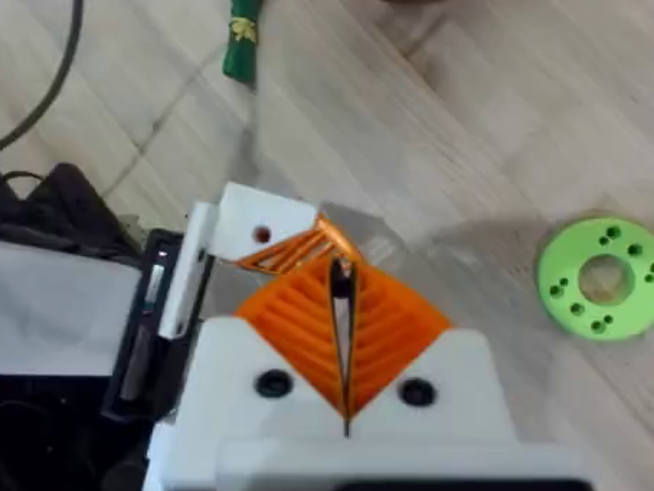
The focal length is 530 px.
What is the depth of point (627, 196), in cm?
39.0
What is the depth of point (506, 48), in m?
0.404
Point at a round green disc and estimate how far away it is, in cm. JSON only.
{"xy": [618, 318], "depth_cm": 37.7}
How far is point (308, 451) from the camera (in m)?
0.112
